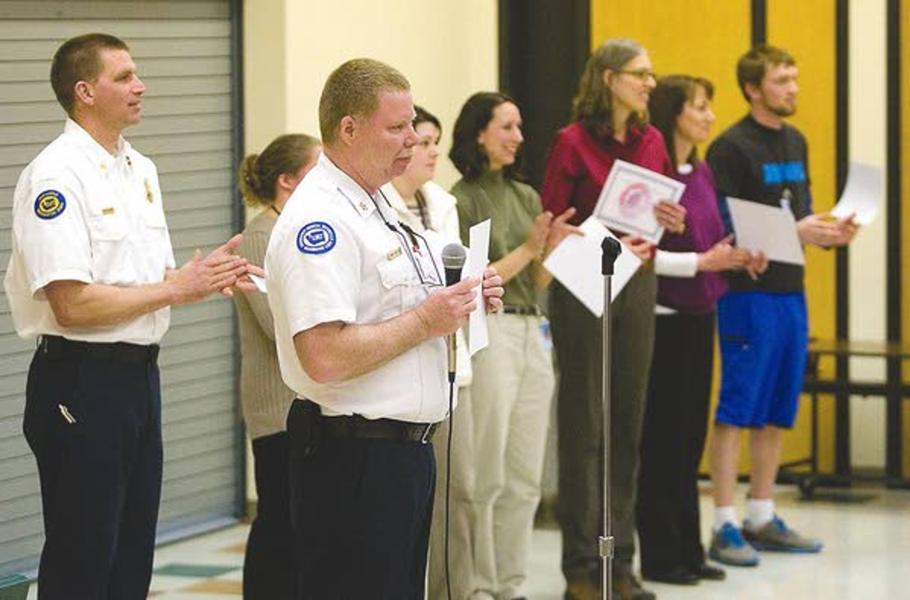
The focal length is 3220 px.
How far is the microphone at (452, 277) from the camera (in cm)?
635.3
